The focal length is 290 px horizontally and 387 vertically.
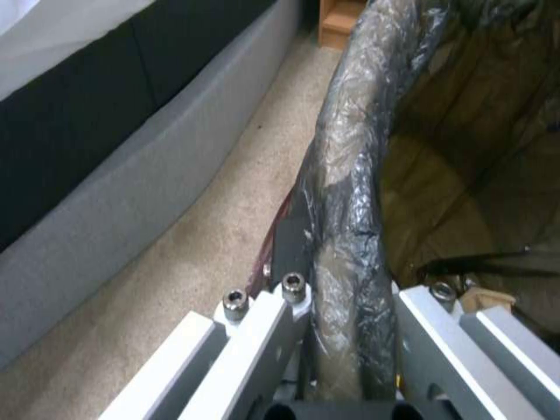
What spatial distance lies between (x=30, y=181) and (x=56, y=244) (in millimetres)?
94

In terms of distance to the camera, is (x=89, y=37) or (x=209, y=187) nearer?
(x=89, y=37)

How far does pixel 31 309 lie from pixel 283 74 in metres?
0.79

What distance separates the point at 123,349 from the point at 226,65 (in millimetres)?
468

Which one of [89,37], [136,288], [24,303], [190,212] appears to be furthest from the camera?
[190,212]

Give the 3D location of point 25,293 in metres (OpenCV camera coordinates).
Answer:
(-0.385, 0.090, 0.426)

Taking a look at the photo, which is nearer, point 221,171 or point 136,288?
point 136,288

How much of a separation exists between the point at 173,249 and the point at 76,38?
339 millimetres

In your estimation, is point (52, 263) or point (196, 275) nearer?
point (52, 263)

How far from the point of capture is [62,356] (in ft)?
1.60

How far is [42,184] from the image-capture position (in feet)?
1.25

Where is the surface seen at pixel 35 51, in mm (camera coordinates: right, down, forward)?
(-254, -127, 294)

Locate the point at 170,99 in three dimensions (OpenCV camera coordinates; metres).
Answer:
(-0.207, -0.162, 0.538)

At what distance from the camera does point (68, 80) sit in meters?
0.36

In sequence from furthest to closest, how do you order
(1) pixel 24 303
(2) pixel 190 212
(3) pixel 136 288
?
(2) pixel 190 212
(3) pixel 136 288
(1) pixel 24 303

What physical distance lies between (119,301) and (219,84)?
38.3 cm

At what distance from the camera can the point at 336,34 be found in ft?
3.29

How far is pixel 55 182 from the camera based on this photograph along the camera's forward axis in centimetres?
39.5

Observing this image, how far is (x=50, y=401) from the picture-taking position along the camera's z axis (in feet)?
1.48

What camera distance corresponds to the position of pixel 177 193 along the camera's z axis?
1.972 feet

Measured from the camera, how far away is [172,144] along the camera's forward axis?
534 millimetres

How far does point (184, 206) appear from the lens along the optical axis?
0.64 metres

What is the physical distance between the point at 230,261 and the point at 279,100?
45.2 cm
